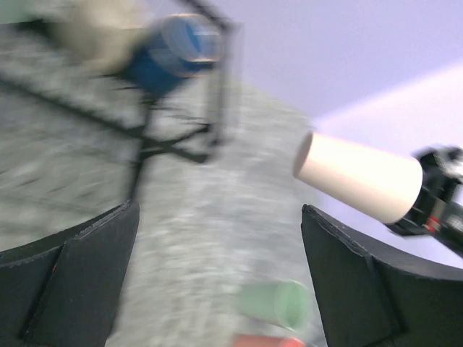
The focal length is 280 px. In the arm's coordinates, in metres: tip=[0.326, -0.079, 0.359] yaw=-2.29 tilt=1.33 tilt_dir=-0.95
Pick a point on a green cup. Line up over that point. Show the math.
Green cup: pixel (278, 303)
Going straight down, the gripper lands at: (55, 250)
Offset right in the image ~ 0.349 m
Offset up in the image ~ -0.072 m
Image right, in the arm's axes = (cos(yaw), sin(yaw)) = (cos(-2.29), sin(-2.29)) = (-0.659, -0.752)
Image up, in the arm's axes = (-sin(yaw), cos(yaw)) = (0.752, -0.659)
Move = offset right * image right + offset up * image up = 0.349 * (-0.659, -0.752) + (-0.072) * (0.752, -0.659) = (-0.284, -0.215) m
New position = tip + move = (0.326, -0.079) + (-0.284, -0.215) = (0.042, -0.294) m
Length of the move = sqrt((-0.284)**2 + (-0.215)**2) = 0.356 m
Lined up to begin with (within 0.02 m)? 0.356 >= 0.02, so no
